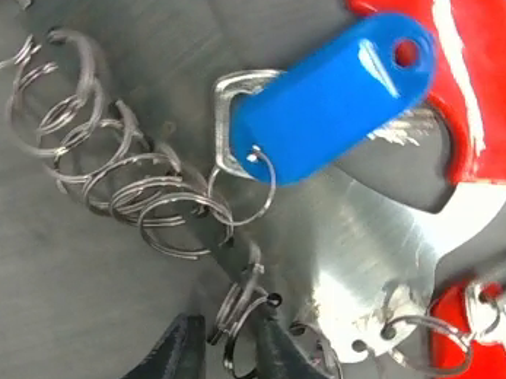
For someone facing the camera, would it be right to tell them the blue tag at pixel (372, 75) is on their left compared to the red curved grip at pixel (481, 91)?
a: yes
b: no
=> b
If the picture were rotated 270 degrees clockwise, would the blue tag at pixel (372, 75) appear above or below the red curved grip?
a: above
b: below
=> b
